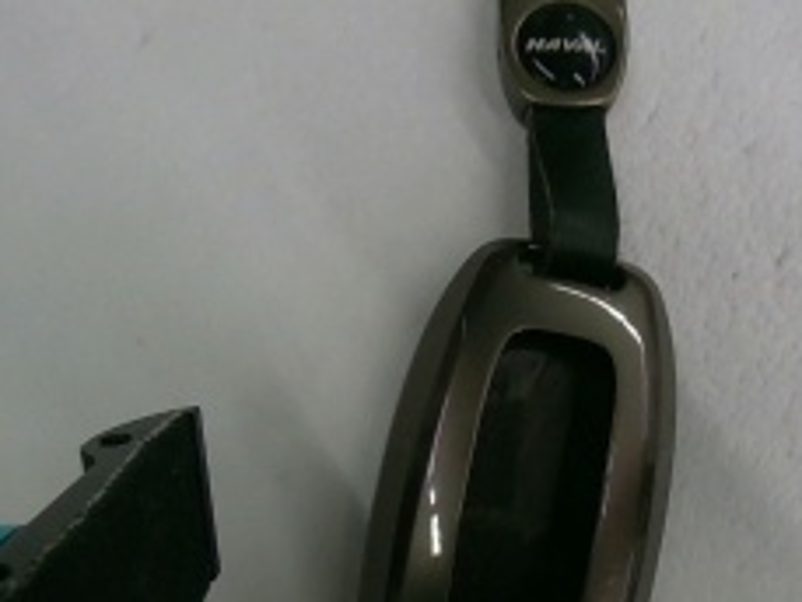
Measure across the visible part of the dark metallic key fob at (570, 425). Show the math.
Physical size ≈ 3.9 cm
Opposite edges: (404, 395), (669, 444)
Apparent size = √((669 − 404)² + (444 − 395)²) = 269 px
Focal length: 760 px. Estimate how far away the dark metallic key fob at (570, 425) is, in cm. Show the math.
Distance from the camera = focal length × physical size ÷ apparent size = 760 × 3.9 ÷ 269 = 11.0 cm
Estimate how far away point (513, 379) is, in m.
0.111
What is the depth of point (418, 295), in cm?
12.6
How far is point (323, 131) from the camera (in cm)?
12.6
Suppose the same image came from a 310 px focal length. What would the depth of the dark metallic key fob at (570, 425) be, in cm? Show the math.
Distance from the camera = focal length × physical size ÷ apparent size = 310 × 3.9 ÷ 269 = 4.5 cm
